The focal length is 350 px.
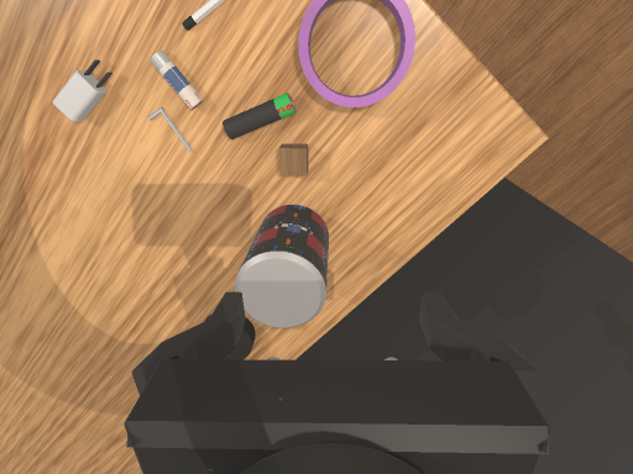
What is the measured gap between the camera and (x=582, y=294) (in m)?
0.580

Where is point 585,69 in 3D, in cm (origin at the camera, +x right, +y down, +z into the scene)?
(77.7, -48.4, 102.2)

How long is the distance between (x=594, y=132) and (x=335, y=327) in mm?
1022

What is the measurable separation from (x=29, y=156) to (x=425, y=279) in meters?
0.867

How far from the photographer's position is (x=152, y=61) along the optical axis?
0.985 ft

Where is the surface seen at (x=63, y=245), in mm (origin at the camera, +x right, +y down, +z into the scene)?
(-287, 9, 401)

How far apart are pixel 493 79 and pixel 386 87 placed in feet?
0.320

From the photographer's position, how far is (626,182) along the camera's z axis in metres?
1.155

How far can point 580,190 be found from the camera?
1.175 meters

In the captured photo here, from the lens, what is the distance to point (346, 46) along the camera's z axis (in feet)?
0.982

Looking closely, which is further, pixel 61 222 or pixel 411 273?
pixel 411 273

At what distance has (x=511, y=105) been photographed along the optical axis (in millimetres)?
312

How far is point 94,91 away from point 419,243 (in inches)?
13.35

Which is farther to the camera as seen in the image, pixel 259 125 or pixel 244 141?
pixel 244 141

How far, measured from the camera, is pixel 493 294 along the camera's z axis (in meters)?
0.734

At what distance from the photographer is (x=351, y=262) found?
0.390m

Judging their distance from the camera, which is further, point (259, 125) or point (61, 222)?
point (61, 222)
